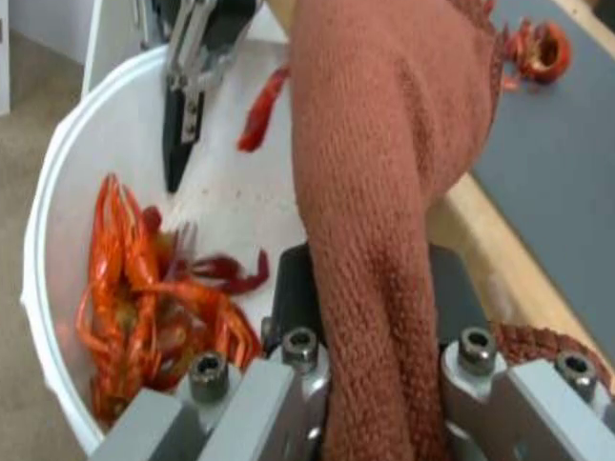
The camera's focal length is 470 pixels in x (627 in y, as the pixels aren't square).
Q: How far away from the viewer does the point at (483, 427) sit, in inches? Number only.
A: 3.3
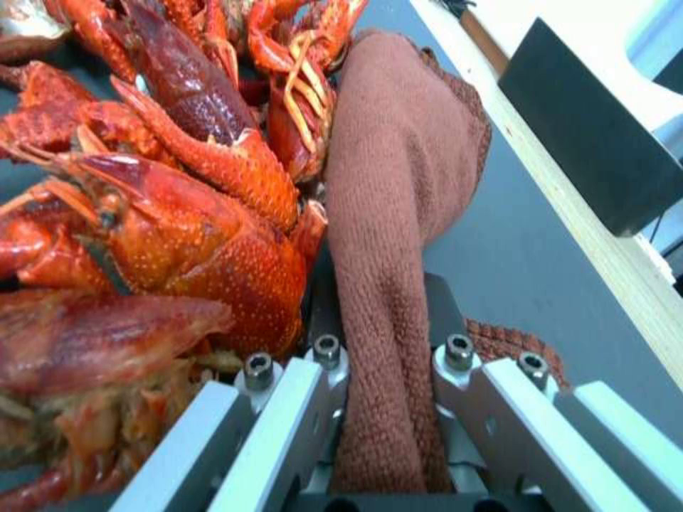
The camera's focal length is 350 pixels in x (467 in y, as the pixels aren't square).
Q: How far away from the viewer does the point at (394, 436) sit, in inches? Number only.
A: 3.4
